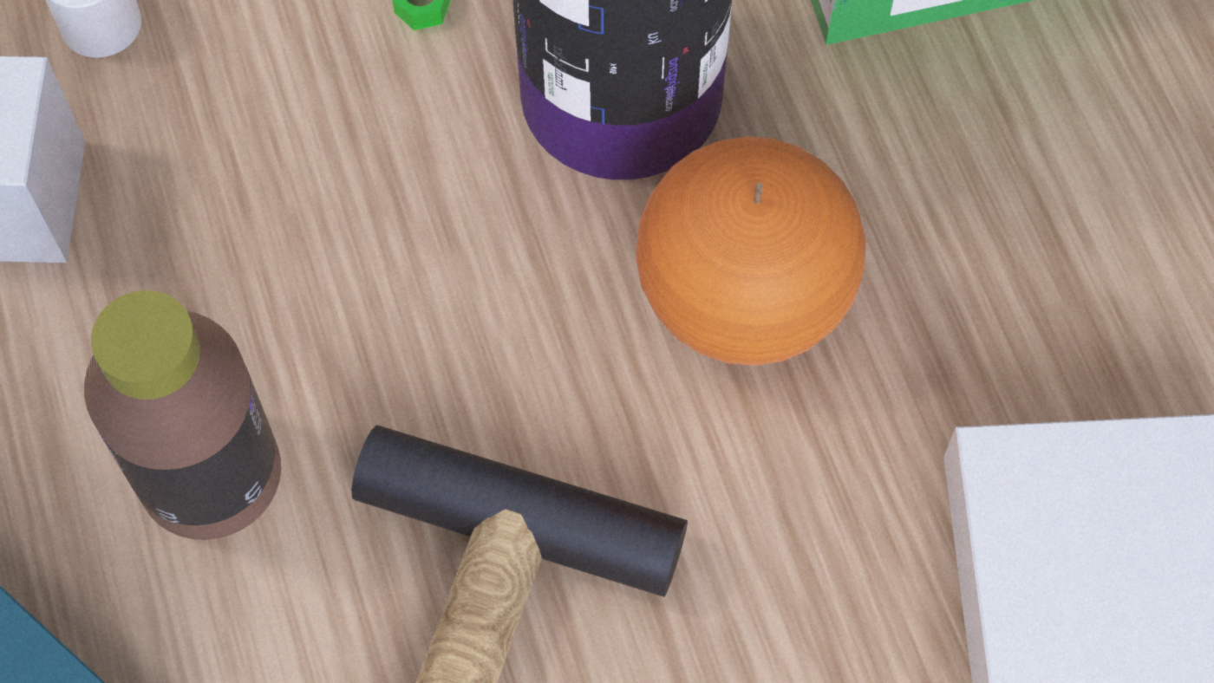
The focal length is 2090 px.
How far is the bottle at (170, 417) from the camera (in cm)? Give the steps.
Physical size ≈ 4.8 cm
Edges: (106, 445), (252, 382)
Size in pixels = √((252 − 106)² + (445 − 382)²) = 159 px
Depth = focal length × physical size / size in pixels = 2090 × 4.8 / 159 = 63.1 cm
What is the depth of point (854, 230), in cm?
69.5
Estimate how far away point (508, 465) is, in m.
0.70
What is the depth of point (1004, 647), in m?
0.66
